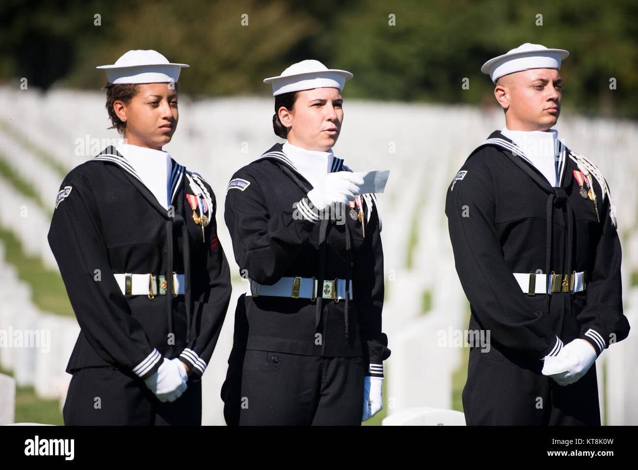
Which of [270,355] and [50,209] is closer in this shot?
[270,355]

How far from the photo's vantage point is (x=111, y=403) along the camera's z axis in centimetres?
717

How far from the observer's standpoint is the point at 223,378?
39.8 ft

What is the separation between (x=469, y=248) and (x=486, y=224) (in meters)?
0.15

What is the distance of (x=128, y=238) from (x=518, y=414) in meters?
2.00

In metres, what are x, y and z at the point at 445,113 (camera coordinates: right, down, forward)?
(5.55, -5.32, 73.94)

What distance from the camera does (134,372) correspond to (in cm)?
709

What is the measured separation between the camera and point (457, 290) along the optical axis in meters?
17.7

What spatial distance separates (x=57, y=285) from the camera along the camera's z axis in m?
25.7

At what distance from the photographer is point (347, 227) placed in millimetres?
7887

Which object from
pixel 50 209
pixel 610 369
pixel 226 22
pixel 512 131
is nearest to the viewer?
pixel 512 131

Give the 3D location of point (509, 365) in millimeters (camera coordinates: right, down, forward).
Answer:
(894, 610, 7926)

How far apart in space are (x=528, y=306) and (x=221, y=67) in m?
67.2

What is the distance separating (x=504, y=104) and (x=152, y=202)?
203 cm

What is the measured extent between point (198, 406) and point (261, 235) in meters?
0.82

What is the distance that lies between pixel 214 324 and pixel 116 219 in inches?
26.7

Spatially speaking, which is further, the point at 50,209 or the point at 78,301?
the point at 50,209

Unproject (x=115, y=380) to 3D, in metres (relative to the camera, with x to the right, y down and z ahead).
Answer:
(-0.87, 0.62, 7.21)

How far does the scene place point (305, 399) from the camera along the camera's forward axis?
7.57m

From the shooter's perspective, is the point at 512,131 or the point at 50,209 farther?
the point at 50,209

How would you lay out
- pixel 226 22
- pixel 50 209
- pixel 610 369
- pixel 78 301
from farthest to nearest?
pixel 226 22 > pixel 50 209 > pixel 610 369 > pixel 78 301

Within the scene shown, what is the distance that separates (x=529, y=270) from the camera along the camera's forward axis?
8000 mm

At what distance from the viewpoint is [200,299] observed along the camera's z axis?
7738 mm
